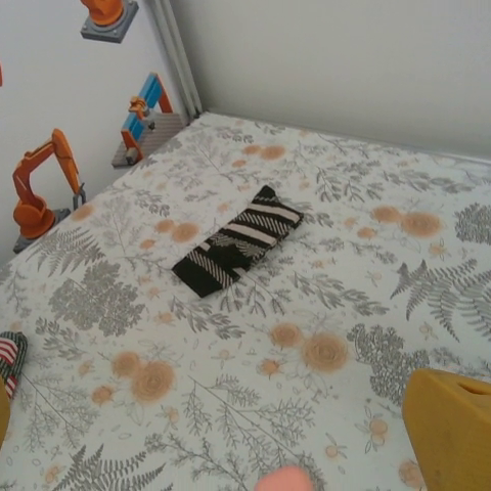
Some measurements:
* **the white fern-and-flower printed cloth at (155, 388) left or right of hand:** left
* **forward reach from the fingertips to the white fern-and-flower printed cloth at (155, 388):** 23 centimetres
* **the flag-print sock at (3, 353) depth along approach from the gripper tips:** 29 centimetres
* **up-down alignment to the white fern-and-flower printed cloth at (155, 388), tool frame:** down: 24 centimetres
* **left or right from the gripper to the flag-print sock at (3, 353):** left
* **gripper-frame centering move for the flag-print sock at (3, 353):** left: 23 centimetres, then down: 24 centimetres
